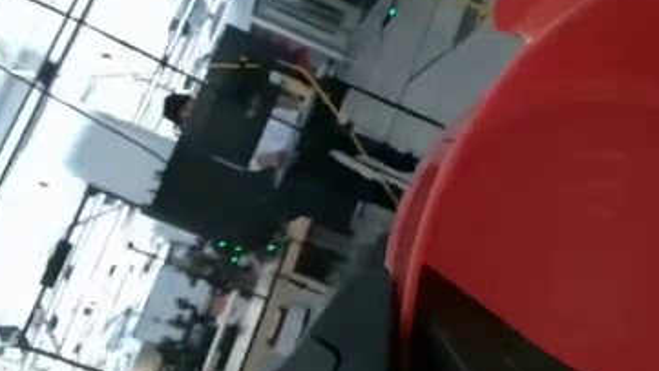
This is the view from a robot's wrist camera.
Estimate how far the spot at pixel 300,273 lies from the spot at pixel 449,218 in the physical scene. About 253 centimeters
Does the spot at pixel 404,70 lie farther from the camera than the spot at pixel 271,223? Yes
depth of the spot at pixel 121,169 About 354 centimeters
